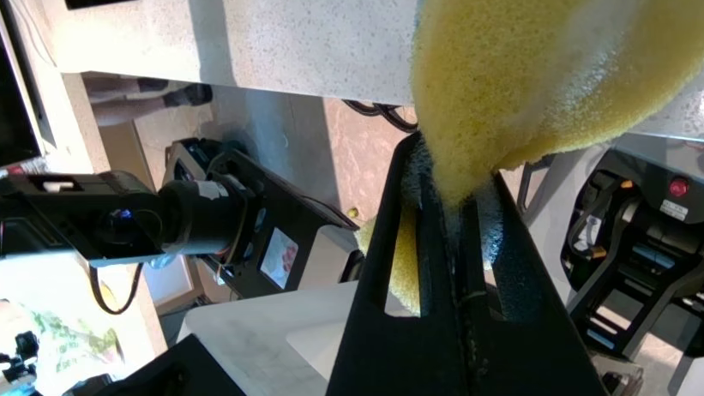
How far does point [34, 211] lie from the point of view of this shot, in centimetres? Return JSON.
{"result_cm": 52.2}
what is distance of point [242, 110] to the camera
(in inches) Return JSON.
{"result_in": 96.6}
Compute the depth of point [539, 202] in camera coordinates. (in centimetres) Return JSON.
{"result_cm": 111.8}
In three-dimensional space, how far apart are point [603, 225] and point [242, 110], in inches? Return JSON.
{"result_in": 69.2}
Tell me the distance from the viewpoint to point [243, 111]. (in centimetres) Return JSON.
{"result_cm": 245.9}
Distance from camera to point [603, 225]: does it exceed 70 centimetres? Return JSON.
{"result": true}
